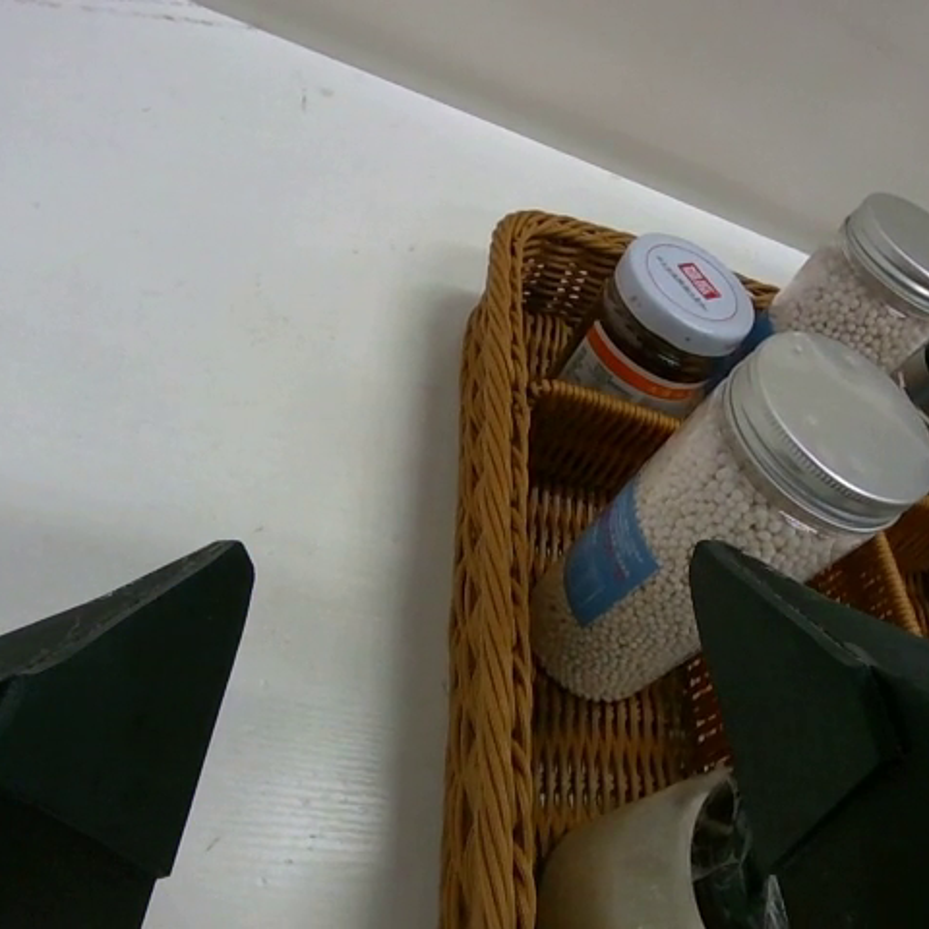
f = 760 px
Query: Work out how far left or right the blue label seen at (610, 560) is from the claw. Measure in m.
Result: 0.043m right
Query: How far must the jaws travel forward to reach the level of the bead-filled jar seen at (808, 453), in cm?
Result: approx. 3.8cm
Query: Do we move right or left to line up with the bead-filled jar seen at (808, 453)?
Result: right
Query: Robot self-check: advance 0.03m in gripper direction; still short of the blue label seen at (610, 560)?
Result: yes
